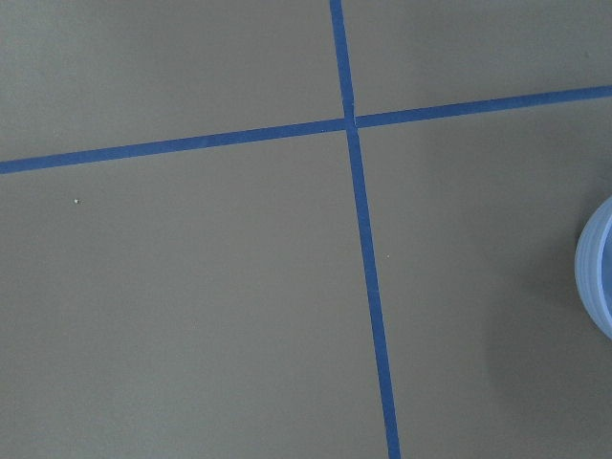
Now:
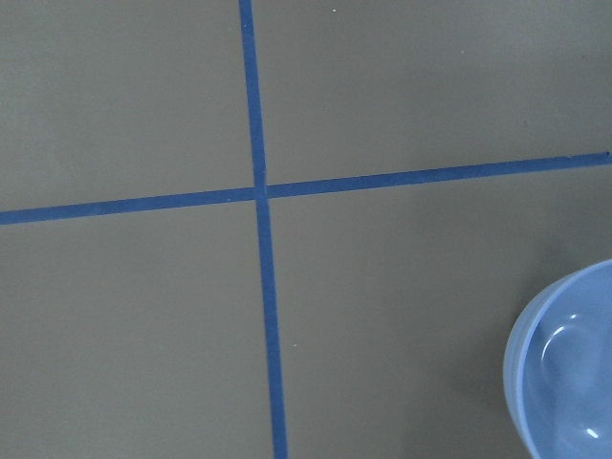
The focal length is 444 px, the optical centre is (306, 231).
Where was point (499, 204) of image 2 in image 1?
[563, 127]
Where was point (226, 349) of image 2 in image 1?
[326, 262]
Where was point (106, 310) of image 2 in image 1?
[218, 231]
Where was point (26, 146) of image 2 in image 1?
[135, 87]
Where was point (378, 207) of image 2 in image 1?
[456, 133]
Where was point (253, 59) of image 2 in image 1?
[339, 1]
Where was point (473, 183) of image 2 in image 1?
[540, 109]
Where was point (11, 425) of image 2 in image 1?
[140, 334]
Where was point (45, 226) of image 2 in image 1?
[158, 159]
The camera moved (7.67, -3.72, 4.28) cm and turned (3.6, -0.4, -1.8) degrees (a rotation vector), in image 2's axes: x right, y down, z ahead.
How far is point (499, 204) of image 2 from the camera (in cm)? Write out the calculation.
Match in image 1: (563, 127)
Lens distortion: small
Without the rotation = (563, 127) rotated by (-3.6, 0.4, 1.8) degrees = (567, 164)
Disparity in x = 567 - 499 = 68 px
Pixels from centre = 567 - 306 = 261 px
Depth = (focal length * move right - pixels from centre * move ahead) / disparity = (444 * 7.67 - 261 * 4.28) / 68 = (3405.48 - 1117.08) / 68 = 2288.4 / 68 = 33.7 cm
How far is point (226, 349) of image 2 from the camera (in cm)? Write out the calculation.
Match in image 1: (326, 262)
Lens distortion: small
Without the rotation = (326, 262) rotated by (-3.6, 0.4, 1.8) degrees = (328, 291)
Disparity in x = 328 - 226 = 102 px
Pixels from centre = 328 - 306 = 22 px
Depth = (focal length * move right - pixels from centre * move ahead) / disparity = (444 * 7.67 - 22 * 4.28) / 102 = (3405.48 - 94.16) / 102 = 3311.32 / 102 = 32.5 cm
